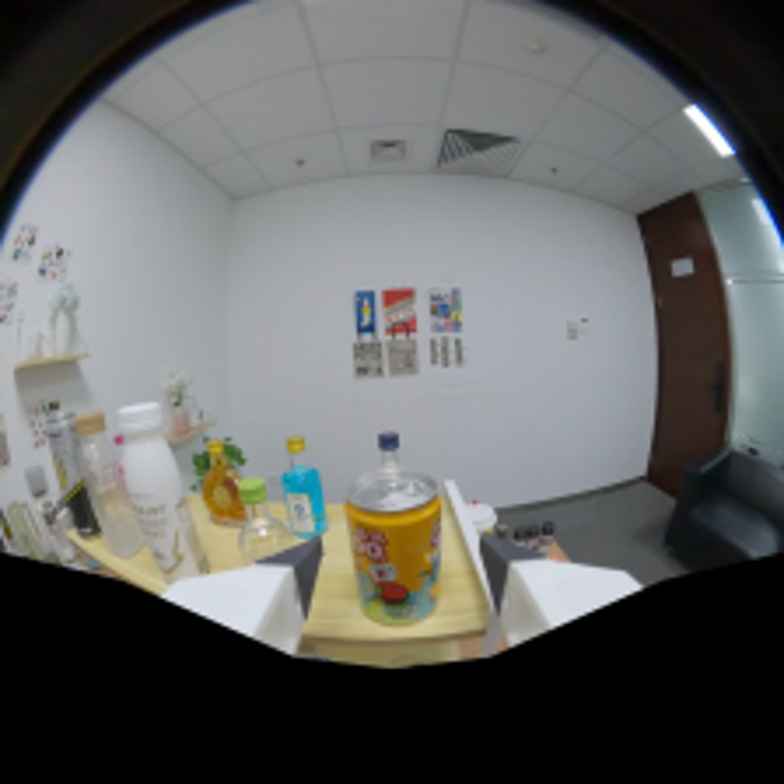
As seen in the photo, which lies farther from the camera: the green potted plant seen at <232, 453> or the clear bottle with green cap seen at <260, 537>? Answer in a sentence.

The green potted plant is deeper.

